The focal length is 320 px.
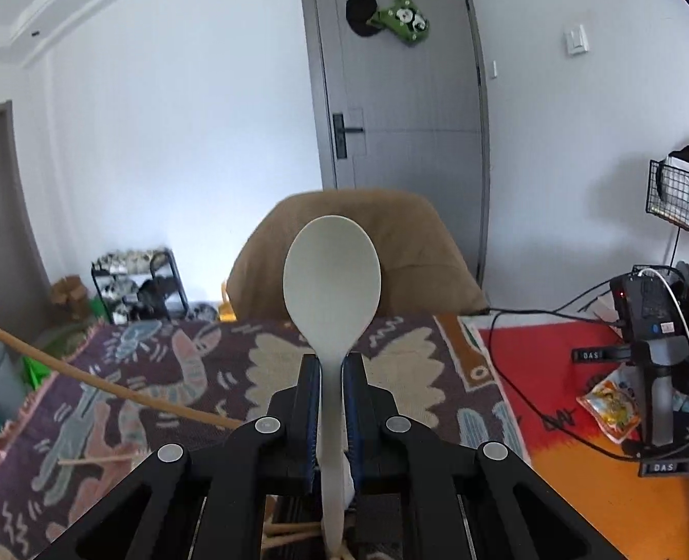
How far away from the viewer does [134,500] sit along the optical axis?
0.148 ft

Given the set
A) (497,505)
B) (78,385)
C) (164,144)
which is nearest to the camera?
(497,505)

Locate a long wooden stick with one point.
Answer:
(67, 366)

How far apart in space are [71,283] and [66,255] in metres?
0.253

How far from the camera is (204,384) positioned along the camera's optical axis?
0.378 m

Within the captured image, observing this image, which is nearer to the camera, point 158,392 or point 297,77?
point 158,392

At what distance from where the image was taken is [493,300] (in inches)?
62.09

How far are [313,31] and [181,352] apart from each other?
5.136ft

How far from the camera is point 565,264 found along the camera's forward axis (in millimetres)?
863

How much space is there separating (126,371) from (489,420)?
1.672 ft

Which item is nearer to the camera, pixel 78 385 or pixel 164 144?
pixel 78 385

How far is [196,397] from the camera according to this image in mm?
356

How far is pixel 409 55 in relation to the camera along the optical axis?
1255 millimetres

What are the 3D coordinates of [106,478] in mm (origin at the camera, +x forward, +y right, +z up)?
(224, -261, -221)

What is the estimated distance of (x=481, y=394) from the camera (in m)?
0.326

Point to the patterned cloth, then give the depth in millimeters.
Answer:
(169, 382), 380 millimeters

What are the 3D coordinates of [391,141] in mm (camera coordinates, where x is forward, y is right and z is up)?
(1469, 239, 694)

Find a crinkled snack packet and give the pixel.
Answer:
[611,406]

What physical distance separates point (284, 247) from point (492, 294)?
130.9 centimetres

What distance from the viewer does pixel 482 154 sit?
1.461 metres

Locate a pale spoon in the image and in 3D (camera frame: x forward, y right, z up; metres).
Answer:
(330, 284), at (0.121, -0.005, -0.002)
